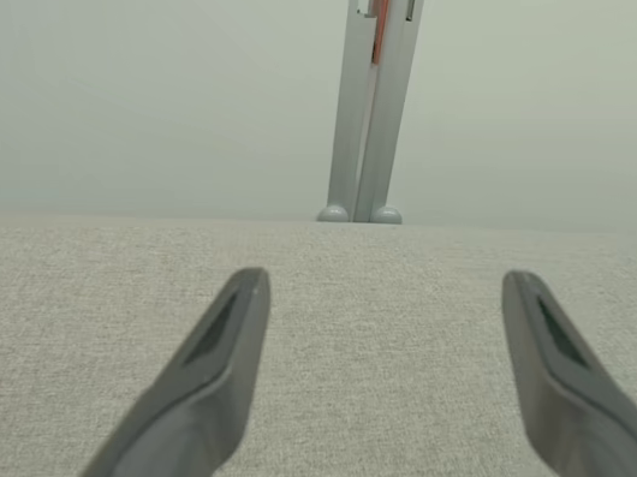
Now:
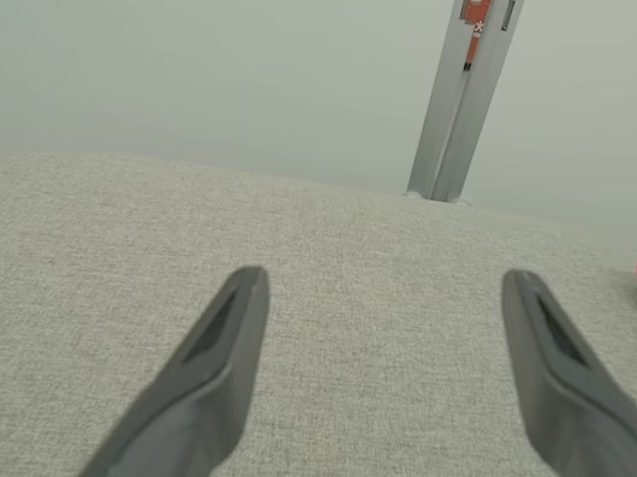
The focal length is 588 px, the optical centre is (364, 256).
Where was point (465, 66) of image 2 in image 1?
[372, 61]
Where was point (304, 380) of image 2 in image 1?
out of view
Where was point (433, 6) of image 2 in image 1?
[328, 3]
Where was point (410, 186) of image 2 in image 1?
[331, 196]
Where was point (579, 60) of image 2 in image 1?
[493, 45]
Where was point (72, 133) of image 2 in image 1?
out of view
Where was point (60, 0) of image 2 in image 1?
out of view
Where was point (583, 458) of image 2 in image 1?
on the gripper
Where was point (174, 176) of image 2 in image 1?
[19, 233]
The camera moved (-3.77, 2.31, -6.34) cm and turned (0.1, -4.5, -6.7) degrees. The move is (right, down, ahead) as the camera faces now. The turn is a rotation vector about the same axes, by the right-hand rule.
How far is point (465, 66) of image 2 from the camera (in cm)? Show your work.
In image 1: (372, 61)
Lens distortion: small
Corrected for the turn = (372, 61) rotated by (-0.1, 4.5, 6.7) degrees = (441, 66)
Disparity in x = 441 - 465 = -24 px
Pixels from centre = 441 - 364 = 77 px
Depth = (focal length * move right - pixels from centre * move ahead) / disparity = (588 * (-3.77) - 77 * (-6.34)) / (-24) = (-2216.76 - (-488.18)) / (-24) = -1728.58 / (-24) = 72.0 cm
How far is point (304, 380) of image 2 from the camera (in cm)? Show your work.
In image 1: out of view, so can't triangulate
Estimated depth: about 26.3 cm
